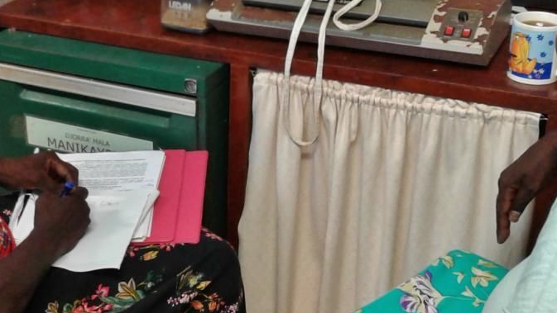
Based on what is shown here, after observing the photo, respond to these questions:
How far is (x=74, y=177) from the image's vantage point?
1617 mm

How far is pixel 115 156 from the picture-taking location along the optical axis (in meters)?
1.70

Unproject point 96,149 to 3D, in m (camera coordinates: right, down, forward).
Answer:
(-0.37, -0.01, 1.86)

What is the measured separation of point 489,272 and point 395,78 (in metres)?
0.37

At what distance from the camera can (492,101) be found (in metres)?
1.59

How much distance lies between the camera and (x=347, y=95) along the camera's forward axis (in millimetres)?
1676

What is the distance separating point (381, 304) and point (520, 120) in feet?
1.34

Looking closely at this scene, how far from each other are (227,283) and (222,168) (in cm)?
37

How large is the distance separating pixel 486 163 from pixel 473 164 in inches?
0.8

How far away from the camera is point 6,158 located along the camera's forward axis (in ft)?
5.78

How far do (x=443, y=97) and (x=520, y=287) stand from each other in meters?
0.72

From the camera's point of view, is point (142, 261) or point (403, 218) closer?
point (142, 261)

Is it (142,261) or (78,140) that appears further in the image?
(78,140)

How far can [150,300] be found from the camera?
1431mm

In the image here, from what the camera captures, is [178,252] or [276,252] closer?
[178,252]

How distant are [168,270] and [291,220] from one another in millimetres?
399

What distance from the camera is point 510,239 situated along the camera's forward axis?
67.4 inches

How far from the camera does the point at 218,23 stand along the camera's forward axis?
1.76m

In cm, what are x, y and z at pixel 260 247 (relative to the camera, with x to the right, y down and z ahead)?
(-4, 18, 188)

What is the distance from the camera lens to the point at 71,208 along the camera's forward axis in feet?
4.87

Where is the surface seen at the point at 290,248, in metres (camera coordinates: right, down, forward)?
(0.02, 0.18, 1.86)
